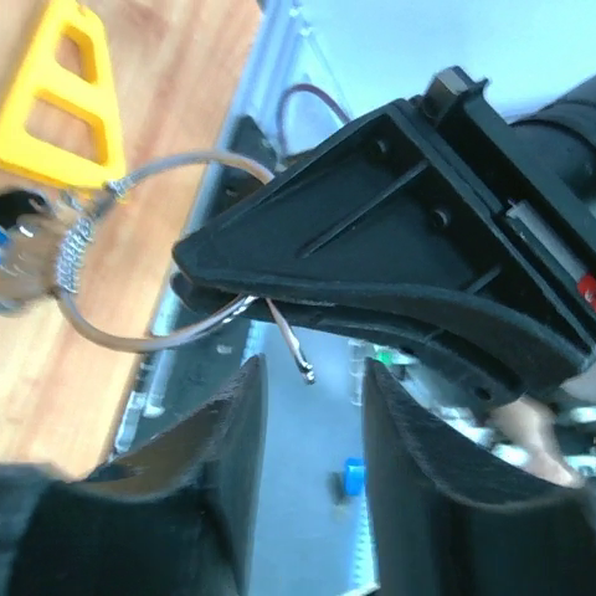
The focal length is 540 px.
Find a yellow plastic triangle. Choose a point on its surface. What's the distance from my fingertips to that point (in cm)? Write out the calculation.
Where the fingertips would meet: pixel (313, 366), depth ~ 14.9 cm
Yellow plastic triangle: pixel (14, 152), depth ~ 30.9 cm
Forward = object depth - fingertip depth = 30.9 - 14.9 = 16.0 cm
Right of the fingertips ~ -17.6 cm
Down from the fingertips ~ -10.5 cm
Total distance = sqrt(forward**2 + right**2 + down**2) = sqrt(16.0**2 + (-17.6)**2 + (-10.5)**2) = 26.0 cm
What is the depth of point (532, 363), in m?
0.16
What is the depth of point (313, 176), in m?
0.16
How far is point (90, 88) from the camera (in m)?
0.36
